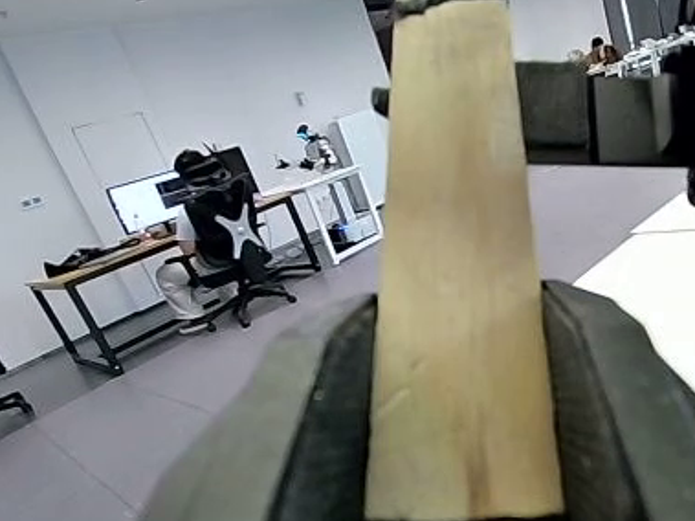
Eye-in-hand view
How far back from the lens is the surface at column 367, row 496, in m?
0.076 m.

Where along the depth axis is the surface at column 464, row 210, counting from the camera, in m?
0.096 m.

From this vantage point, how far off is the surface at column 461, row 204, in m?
0.097 m.

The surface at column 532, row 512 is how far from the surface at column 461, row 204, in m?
0.051 m.

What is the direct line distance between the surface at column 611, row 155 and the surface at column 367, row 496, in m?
0.103 m.

